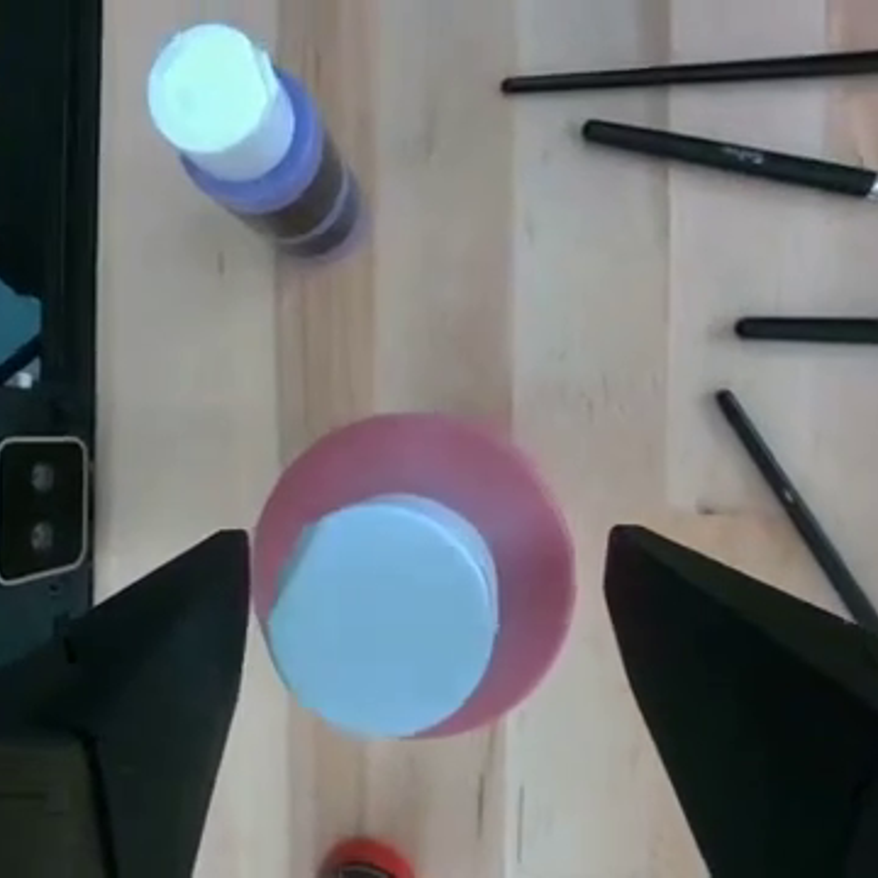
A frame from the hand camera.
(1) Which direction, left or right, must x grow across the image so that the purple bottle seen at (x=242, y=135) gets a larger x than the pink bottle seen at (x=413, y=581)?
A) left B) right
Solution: A
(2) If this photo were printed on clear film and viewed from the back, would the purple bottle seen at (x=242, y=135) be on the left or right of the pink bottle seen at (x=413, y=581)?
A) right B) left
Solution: A
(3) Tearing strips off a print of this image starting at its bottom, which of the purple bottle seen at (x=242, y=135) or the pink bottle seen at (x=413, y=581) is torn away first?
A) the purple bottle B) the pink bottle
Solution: B
